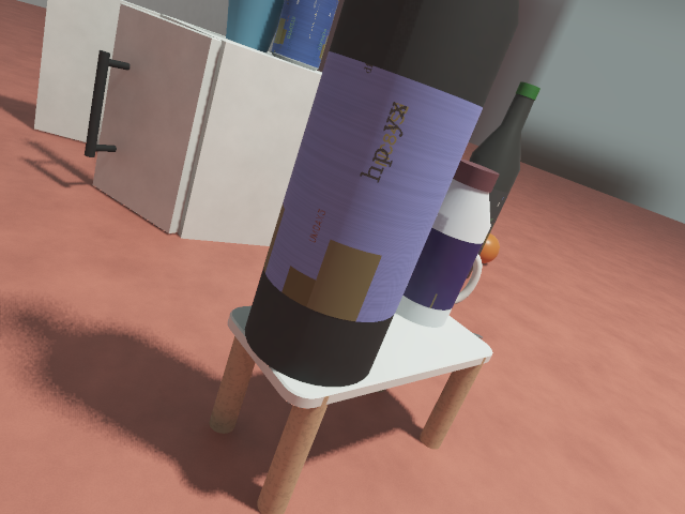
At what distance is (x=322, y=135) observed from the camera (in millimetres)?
210

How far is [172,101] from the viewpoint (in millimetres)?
515

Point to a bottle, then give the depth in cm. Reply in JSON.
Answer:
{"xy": [450, 246], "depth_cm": 32.5}

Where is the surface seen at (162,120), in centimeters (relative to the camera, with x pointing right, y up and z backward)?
(-19.8, 15.0, -52.7)

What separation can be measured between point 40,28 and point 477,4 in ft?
7.251

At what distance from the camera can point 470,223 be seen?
0.320 meters

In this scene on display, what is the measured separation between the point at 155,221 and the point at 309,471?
366 mm

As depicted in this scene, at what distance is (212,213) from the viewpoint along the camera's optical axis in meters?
0.561

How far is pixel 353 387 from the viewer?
0.251m

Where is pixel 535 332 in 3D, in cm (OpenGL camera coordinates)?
(26.6, -10.4, -65.9)

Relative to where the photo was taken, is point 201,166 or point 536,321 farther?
point 536,321

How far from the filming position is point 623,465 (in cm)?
43.2

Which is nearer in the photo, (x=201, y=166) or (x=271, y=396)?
(x=271, y=396)

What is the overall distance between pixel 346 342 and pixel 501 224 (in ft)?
3.862

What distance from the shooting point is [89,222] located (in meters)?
0.516

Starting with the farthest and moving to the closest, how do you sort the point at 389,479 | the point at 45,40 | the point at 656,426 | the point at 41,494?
the point at 45,40
the point at 656,426
the point at 389,479
the point at 41,494

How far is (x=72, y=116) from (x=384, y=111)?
70.7cm

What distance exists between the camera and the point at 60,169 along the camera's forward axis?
0.623 meters
